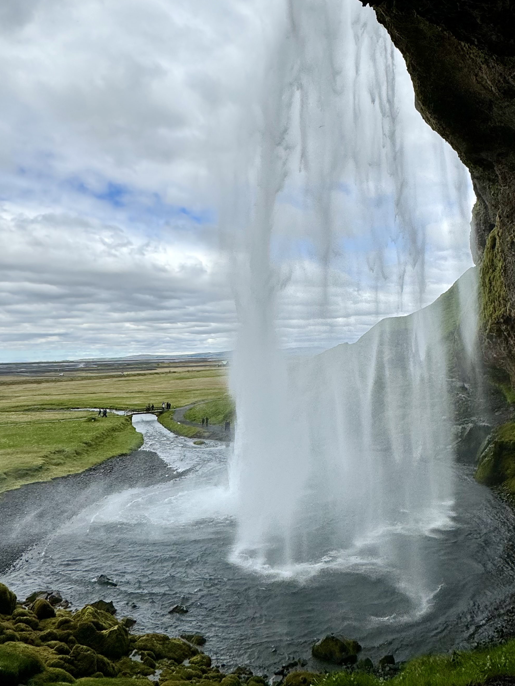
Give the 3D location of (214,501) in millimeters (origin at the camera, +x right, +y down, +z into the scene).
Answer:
(-2991, 11317, 37947)

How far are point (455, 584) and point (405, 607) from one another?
290 cm

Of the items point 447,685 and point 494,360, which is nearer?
point 447,685

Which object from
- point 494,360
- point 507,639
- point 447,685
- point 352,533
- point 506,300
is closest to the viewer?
point 447,685

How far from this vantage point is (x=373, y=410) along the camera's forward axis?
63892 millimetres

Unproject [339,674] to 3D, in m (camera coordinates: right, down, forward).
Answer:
(1.97, 7.64, 12.46)

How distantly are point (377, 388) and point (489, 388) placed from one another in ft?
73.4

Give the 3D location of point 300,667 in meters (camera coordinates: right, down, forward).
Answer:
(1.49, 10.69, 17.81)

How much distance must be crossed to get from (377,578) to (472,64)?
78.3 ft

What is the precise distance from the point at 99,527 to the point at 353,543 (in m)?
17.2

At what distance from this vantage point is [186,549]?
2944 cm

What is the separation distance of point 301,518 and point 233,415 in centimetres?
4805

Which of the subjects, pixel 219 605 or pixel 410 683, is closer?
pixel 410 683

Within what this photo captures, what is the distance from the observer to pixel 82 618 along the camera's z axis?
2004 centimetres

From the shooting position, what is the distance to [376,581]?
76.2 feet

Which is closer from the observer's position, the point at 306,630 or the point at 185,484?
the point at 306,630

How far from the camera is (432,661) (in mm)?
14721

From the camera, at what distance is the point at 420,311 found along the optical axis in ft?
207

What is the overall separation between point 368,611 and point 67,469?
38.4 metres

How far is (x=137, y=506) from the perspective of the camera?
3958 cm

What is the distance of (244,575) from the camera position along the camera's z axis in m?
25.2

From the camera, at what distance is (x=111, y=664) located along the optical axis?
17856 mm

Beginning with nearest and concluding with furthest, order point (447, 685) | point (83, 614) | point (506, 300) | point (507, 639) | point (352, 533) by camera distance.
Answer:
1. point (447, 685)
2. point (507, 639)
3. point (83, 614)
4. point (352, 533)
5. point (506, 300)
